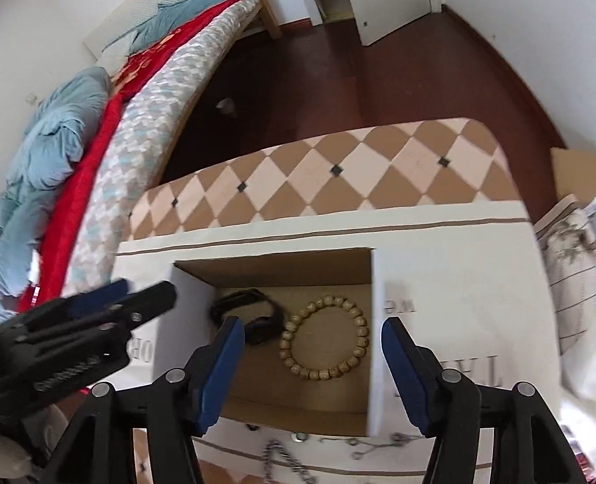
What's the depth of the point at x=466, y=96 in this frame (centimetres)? Roughly 83.4 centimetres.
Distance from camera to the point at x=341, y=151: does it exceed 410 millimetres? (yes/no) No.
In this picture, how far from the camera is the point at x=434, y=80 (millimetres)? 920 millimetres, roughly.
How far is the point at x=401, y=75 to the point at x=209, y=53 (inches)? Just about 31.9 inches.
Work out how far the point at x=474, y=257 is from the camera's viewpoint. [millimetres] Somewhere near 208 millimetres.
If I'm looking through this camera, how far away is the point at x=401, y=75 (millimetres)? Looks like 990 millimetres.
